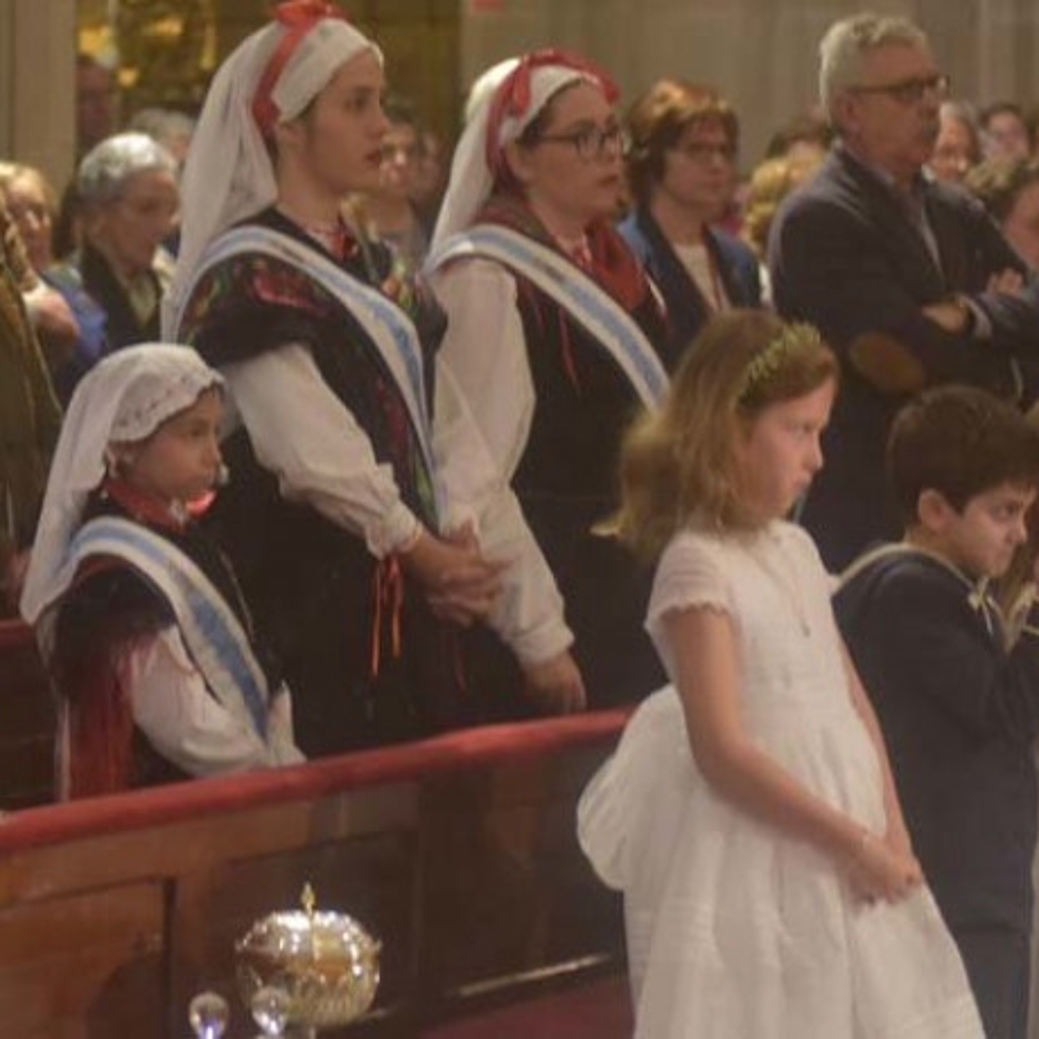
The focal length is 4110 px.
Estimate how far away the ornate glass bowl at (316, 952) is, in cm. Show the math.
Endpoints: (307, 882), (307, 1038)
Real size ≈ 22.0 cm
Size in pixels = 1038 - 882 = 156 px
Distance from the camera = focal length · real size / size in pixels = 4110 · 22.0 / 156 = 579.6 cm
